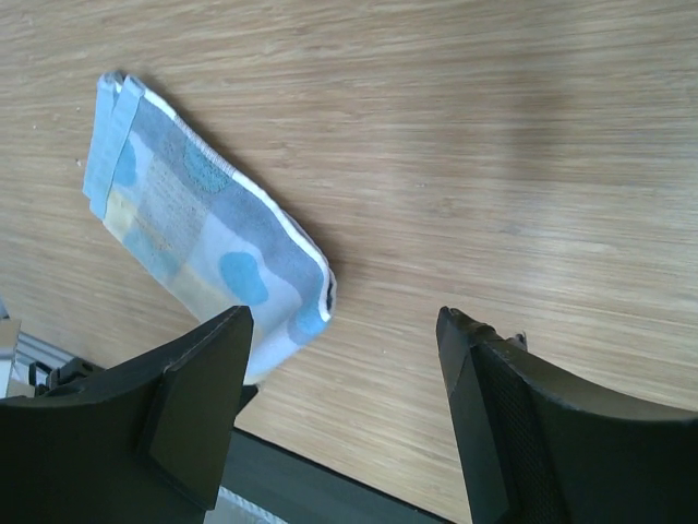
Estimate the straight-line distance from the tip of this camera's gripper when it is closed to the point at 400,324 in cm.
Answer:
13.3

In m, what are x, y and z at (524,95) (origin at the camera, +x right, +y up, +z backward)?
(0.077, 0.074, -0.189)

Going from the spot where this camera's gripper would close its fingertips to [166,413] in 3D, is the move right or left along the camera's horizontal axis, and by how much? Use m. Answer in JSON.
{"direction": "left", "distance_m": 0.033}

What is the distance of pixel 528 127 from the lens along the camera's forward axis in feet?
0.634

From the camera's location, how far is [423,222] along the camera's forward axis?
238mm

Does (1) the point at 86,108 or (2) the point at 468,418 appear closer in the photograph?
(2) the point at 468,418

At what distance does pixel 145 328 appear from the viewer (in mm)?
444

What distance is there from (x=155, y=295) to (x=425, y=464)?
0.939 feet

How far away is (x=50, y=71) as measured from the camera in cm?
34.9

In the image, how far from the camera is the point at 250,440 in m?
0.428

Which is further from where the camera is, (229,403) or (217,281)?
(217,281)

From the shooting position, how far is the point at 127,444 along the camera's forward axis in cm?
6.8

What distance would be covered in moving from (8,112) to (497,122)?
1.499 ft

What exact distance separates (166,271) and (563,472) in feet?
1.154

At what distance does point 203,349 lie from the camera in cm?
10.1

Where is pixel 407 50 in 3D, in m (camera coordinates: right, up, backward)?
(0.027, 0.102, -0.205)

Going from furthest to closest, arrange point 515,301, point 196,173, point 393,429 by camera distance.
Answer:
point 393,429, point 196,173, point 515,301

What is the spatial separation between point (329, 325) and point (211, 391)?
20.2 centimetres

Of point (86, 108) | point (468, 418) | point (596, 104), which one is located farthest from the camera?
point (86, 108)

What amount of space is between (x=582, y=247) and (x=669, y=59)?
82 millimetres

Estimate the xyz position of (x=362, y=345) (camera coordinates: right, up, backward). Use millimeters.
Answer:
(8, -59, -300)

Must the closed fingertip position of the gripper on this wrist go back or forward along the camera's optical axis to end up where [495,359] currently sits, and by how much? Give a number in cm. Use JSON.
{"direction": "back", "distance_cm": 5.3}

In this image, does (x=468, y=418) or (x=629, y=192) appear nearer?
(x=468, y=418)

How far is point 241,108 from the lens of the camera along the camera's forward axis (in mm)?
268

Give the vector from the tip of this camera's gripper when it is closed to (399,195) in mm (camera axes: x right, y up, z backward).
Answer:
(30, 55, -90)

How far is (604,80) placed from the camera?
17.2 cm

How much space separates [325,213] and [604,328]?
167 mm
